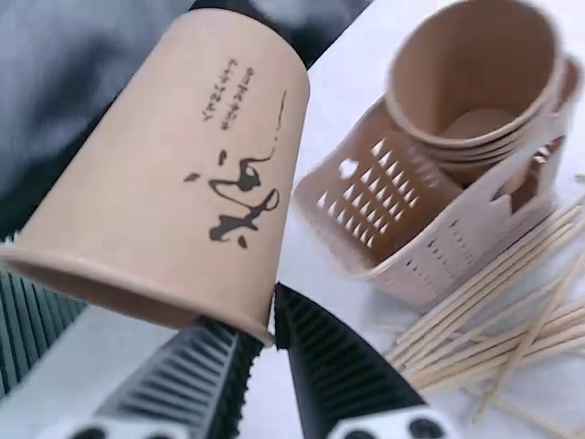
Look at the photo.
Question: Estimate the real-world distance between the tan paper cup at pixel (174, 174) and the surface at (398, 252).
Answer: 132 mm

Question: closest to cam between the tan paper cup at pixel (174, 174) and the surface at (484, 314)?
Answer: the tan paper cup at pixel (174, 174)

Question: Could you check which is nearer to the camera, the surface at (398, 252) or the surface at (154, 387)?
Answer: the surface at (154, 387)

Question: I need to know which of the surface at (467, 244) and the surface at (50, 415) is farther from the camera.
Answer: the surface at (50, 415)

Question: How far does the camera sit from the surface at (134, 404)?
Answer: 82 mm

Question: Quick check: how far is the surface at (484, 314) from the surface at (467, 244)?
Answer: 84 mm

